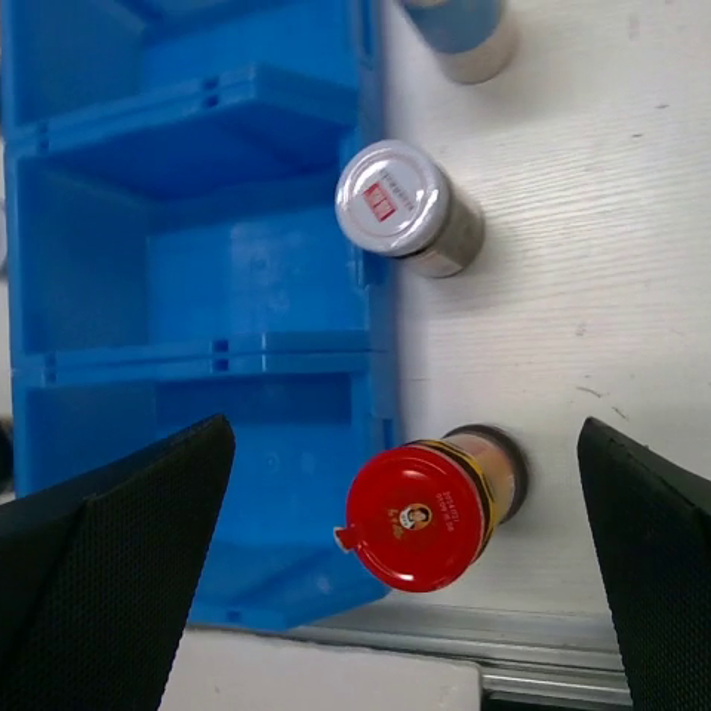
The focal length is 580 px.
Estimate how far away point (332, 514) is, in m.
0.425
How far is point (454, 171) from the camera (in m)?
0.398
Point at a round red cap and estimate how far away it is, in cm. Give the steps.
Pixel: (416, 522)
Edges: (362, 470), (467, 566)
Size in the image = √((467 − 362)² + (566 − 470)²) = 142 px
Real size ≈ 6.4 cm
Depth = focal length × real size ÷ size in the image = 580 × 6.4 ÷ 142 = 26.1 cm
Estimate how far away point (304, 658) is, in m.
0.428
